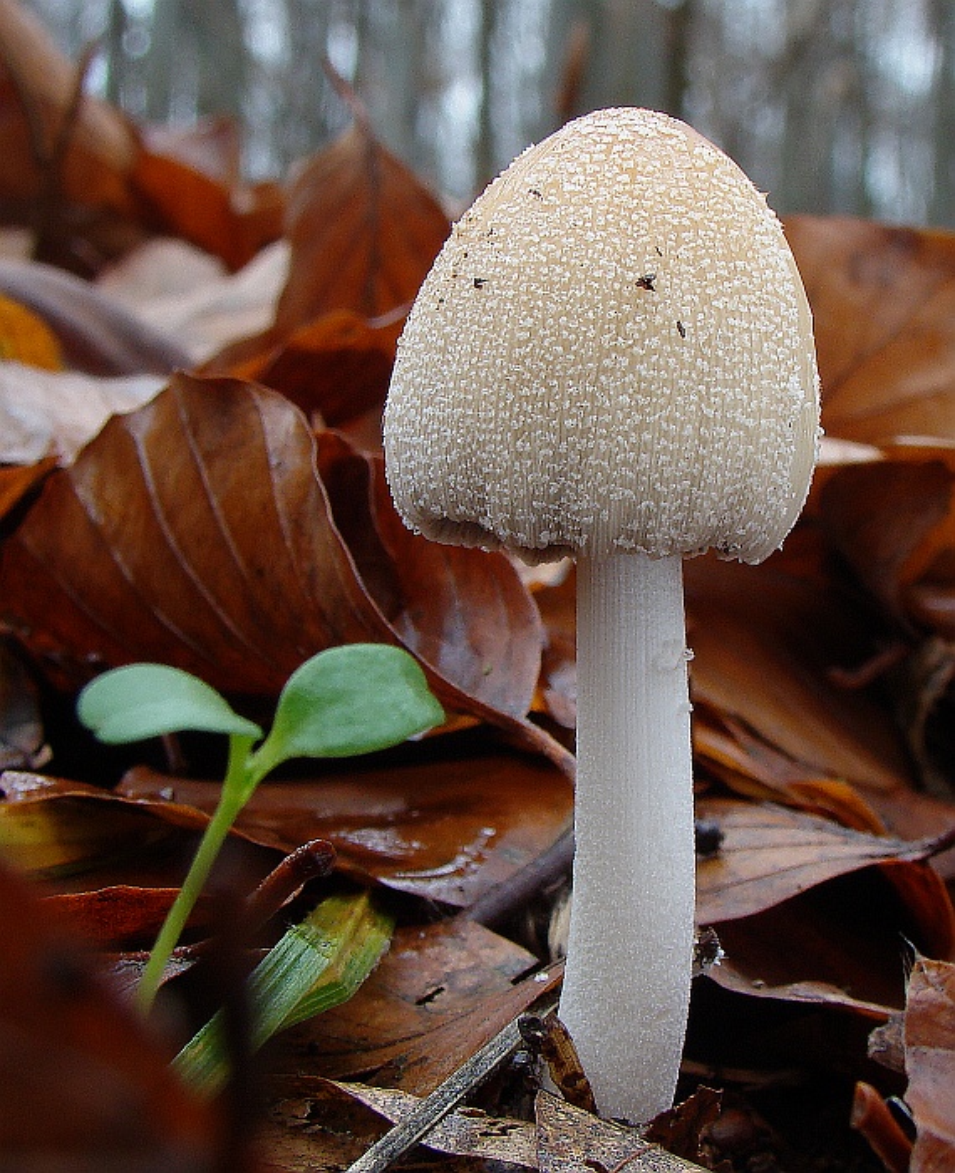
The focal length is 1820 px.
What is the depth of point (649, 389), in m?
0.124
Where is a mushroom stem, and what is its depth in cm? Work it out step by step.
Location: (630, 835)
Endpoints: (630, 553), (630, 1116)
Apparent size = 1116 − 553 = 563 px
True size ≈ 4.3 cm
Depth = focal length × true size ÷ apparent size = 1820 × 4.3 ÷ 563 = 13.9 cm
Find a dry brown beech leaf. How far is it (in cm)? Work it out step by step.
Location: (401, 816)
Endpoints: (119, 793), (565, 823)
Apparent size = √((565 − 119)² + (823 − 793)²) = 447 px
True size ≈ 3.9 cm
Depth = focal length × true size ÷ apparent size = 1820 × 3.9 ÷ 447 = 15.9 cm
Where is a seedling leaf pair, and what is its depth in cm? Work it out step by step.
Location: (302, 728)
Endpoints: (104, 741), (416, 664)
Apparent size = √((416 − 104)² + (741 − 664)²) = 321 px
True size ≈ 2.1 cm
Depth = focal length × true size ÷ apparent size = 1820 × 2.1 ÷ 321 = 11.9 cm
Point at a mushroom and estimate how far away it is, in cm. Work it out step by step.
Location: (619, 470)
Endpoints: (610, 109), (635, 1115)
Apparent size = √((635 − 610)² + (1115 − 109)²) = 1006 px
True size ≈ 7.1 cm
Depth = focal length × true size ÷ apparent size = 1820 × 7.1 ÷ 1006 = 12.8 cm
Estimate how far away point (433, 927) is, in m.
0.149
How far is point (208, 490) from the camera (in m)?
0.163
